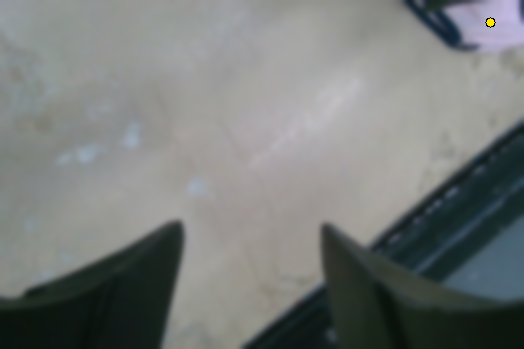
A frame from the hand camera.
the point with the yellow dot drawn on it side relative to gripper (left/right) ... right
